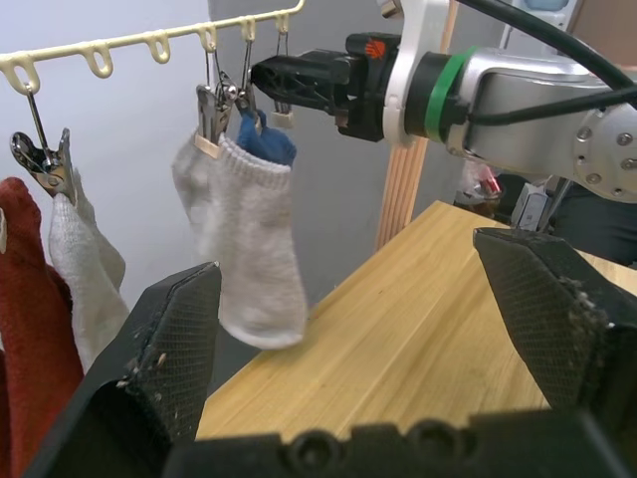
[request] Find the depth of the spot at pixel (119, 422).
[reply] About 6.2 cm
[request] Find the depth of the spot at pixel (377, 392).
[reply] About 34.8 cm
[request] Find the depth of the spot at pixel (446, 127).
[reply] About 21.7 cm
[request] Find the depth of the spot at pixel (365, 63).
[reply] About 22.4 cm
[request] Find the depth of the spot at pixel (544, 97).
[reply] About 18.8 cm
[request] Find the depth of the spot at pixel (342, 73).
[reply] About 22.1 cm
